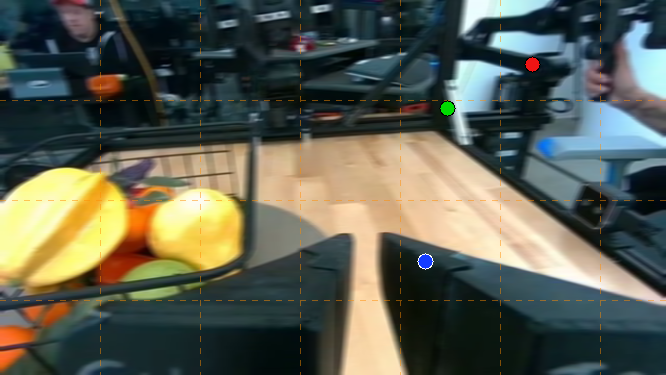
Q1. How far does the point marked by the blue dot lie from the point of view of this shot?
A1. 7.1 cm

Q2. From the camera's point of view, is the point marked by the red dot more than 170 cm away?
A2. No

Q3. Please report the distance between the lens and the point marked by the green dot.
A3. 71.5 cm

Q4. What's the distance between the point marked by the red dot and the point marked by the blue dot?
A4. 81.3 cm

